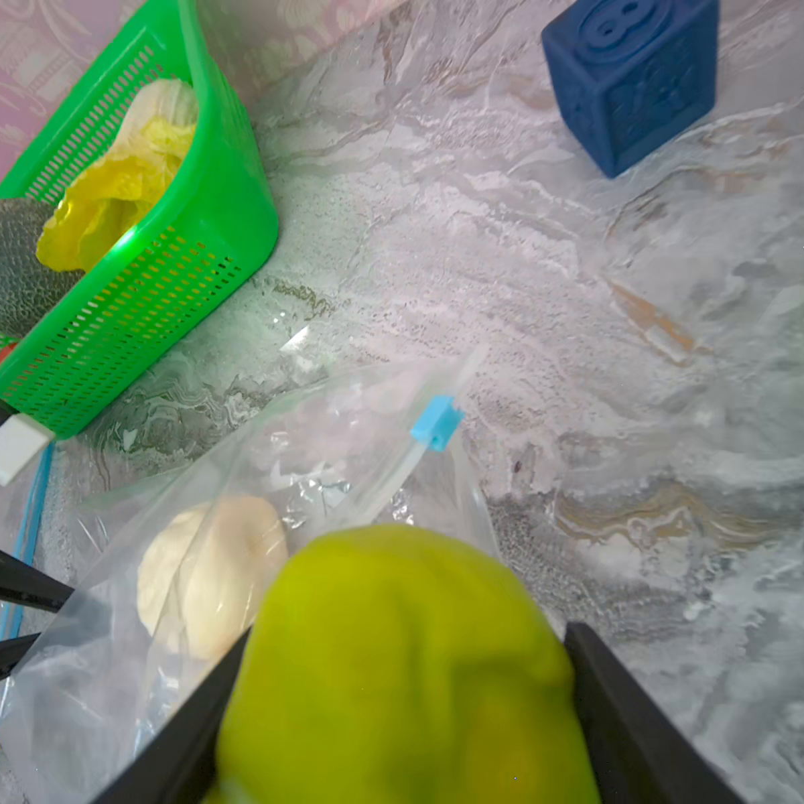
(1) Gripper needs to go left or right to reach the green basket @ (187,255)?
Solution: Left.
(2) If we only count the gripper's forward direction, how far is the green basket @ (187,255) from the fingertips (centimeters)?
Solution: 25.4 centimetres.
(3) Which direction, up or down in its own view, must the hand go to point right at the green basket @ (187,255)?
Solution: Up.
